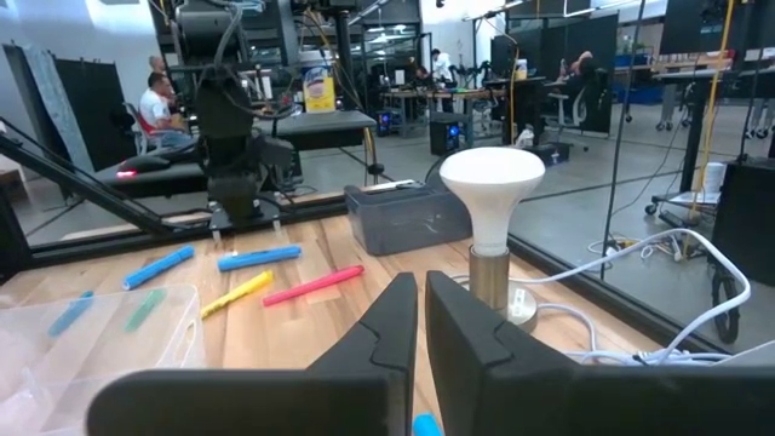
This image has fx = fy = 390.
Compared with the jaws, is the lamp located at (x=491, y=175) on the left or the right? right
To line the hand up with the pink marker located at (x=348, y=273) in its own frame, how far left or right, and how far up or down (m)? left 0.059 metres, then down 0.194 metres
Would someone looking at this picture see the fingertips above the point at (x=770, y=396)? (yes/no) yes
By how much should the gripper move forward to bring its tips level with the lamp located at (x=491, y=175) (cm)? 23.2 centimetres
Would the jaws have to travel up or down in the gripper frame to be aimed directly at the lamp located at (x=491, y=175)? down
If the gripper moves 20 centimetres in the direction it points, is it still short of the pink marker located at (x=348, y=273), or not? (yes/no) yes
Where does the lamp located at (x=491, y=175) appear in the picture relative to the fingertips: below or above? above
